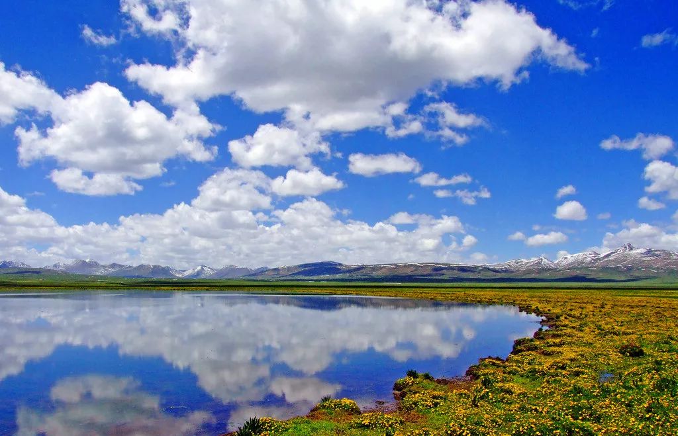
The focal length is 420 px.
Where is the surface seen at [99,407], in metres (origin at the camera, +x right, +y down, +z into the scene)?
(-17.29, 13.72, 30.28)

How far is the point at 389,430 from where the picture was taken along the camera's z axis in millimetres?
22922

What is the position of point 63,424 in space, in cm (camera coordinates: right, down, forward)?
(-1761, 1323, 2684)

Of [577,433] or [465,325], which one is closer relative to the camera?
[577,433]

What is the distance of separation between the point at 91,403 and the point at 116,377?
25.6 feet

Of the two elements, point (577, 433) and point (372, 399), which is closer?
point (577, 433)

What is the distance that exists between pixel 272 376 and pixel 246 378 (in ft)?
7.92

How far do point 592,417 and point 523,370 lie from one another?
13734 mm

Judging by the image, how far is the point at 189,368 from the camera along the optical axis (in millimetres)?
42250

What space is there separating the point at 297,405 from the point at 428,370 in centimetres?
1665

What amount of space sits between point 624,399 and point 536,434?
32.8 feet

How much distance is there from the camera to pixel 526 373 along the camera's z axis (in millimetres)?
35938

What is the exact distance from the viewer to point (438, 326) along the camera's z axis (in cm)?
7469

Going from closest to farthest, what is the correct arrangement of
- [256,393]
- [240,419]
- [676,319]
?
1. [240,419]
2. [256,393]
3. [676,319]

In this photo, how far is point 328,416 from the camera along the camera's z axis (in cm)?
2686

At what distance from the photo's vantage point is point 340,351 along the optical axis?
51188mm

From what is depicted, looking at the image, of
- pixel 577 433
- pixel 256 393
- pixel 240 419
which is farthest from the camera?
pixel 256 393

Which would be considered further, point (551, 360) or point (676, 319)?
point (676, 319)

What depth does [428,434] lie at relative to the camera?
872 inches

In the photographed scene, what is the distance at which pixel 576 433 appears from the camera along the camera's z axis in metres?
21.0

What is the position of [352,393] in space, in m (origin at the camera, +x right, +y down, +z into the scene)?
(1.10, 14.24, 34.03)

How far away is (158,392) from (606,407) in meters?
31.8

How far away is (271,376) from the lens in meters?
38.9
